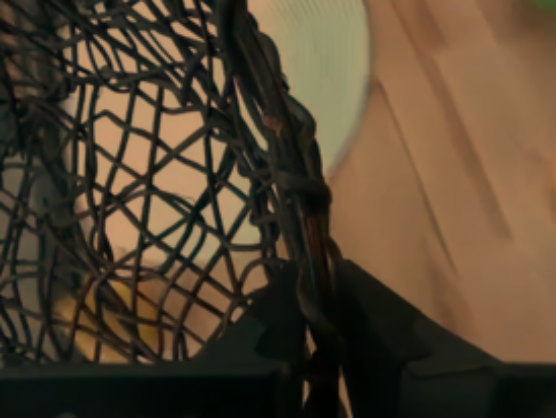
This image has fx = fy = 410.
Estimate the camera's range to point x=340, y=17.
36.1 cm
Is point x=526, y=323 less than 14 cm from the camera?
No
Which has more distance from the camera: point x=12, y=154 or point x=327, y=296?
Point x=12, y=154
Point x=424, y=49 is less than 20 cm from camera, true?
No
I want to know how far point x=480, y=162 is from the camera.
30.0 cm
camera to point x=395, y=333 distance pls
6.8 cm
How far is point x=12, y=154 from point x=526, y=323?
34.1 cm
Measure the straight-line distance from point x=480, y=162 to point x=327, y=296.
25.8 cm
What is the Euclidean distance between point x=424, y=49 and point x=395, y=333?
31.6 cm
